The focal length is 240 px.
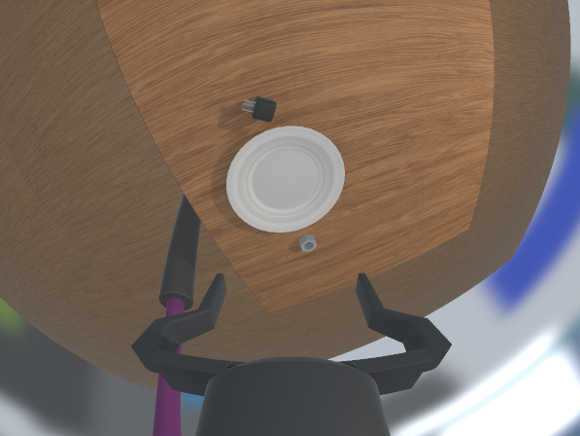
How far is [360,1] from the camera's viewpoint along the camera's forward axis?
0.788 feet

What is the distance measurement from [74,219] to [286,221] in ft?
5.86

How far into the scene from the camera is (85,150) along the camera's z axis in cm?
103.1

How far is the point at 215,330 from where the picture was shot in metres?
2.42

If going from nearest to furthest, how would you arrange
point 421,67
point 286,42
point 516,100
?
point 286,42
point 421,67
point 516,100

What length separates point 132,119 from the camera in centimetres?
102.9

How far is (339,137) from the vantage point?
379 mm

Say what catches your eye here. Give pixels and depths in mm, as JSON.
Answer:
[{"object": "plug", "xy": [261, 108], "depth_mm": 291}, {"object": "nut", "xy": [309, 245], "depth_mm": 508}, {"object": "plate", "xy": [285, 179], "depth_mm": 403}]

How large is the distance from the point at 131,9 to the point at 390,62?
40.5 cm

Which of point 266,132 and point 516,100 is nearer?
point 266,132

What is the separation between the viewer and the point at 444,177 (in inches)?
19.16

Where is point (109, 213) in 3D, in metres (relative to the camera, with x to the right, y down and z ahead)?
(-1.248, -0.023, 1.318)

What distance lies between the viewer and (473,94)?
362mm

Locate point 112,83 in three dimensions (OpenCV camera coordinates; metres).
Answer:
(-0.951, -0.705, 0.873)

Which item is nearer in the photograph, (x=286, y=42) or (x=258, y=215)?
(x=286, y=42)

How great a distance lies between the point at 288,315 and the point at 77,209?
226.7cm

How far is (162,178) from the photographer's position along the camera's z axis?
4.214ft

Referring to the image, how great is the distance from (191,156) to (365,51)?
0.32 metres
